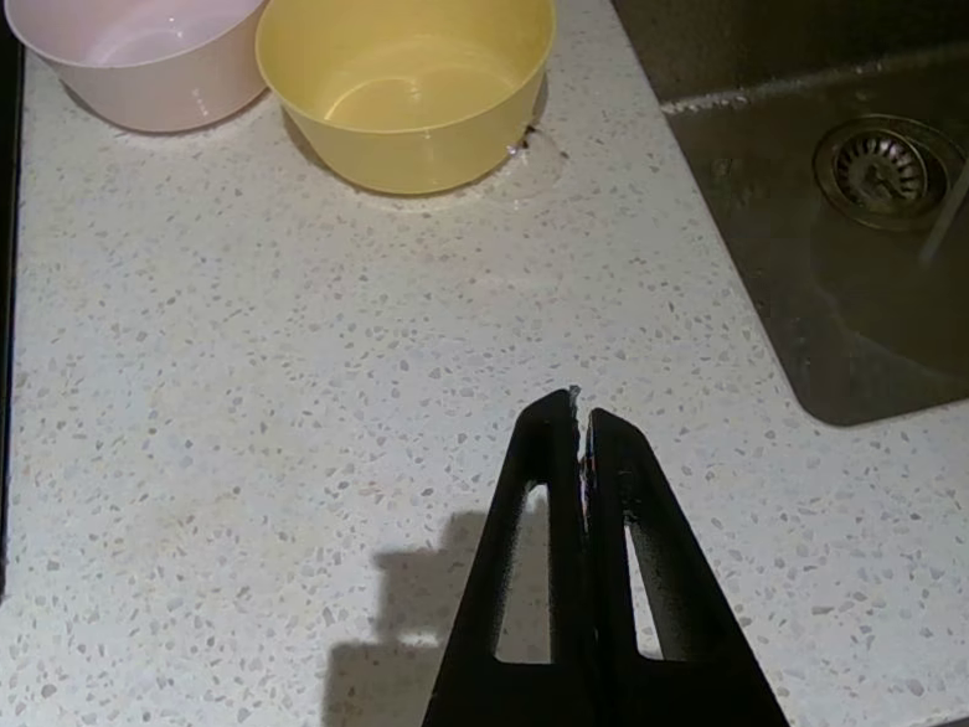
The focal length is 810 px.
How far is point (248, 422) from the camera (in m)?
0.31
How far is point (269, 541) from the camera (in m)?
0.29
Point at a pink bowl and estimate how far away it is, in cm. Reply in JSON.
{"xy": [186, 72], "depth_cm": 34.2}
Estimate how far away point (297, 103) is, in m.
0.34
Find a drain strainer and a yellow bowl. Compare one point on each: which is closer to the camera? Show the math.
Drain strainer: at (886, 163), depth ≈ 65.4 cm
Yellow bowl: at (401, 76), depth ≈ 37.7 cm
Compare the depths: 37.7 < 65.4
Answer: yellow bowl
